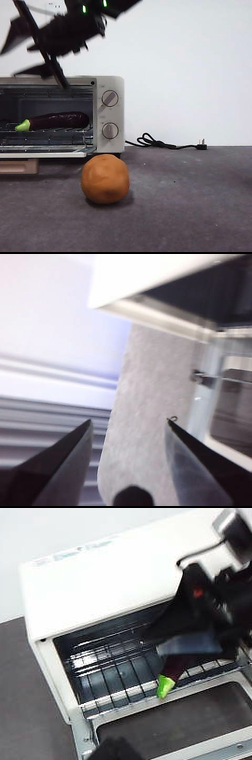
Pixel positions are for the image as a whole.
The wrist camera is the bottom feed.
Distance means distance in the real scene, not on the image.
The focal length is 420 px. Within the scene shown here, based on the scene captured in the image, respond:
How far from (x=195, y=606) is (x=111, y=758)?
0.363 metres

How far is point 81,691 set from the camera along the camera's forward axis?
67.4 cm

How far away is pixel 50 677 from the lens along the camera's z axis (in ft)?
1.880

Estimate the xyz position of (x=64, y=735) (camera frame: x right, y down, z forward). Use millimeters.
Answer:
(-99, 162, 665)

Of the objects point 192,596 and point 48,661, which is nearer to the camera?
point 192,596

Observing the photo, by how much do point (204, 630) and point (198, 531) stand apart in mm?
228

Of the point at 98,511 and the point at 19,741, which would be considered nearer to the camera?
the point at 19,741

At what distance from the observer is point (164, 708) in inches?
26.32

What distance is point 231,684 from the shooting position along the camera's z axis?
67.4cm

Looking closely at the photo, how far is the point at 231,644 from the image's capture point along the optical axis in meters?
0.489

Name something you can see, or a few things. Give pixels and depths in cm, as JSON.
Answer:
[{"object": "oven", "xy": [78, 572], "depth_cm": 62.4}]

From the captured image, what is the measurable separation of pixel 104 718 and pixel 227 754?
0.187m

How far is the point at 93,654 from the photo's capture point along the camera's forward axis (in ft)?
2.432

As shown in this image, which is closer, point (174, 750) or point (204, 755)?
point (204, 755)

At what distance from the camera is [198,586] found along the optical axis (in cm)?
45.2

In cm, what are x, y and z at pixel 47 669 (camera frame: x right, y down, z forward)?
(-10.6, 4.8, 56.4)

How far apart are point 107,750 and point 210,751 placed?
457 mm

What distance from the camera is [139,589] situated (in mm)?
561
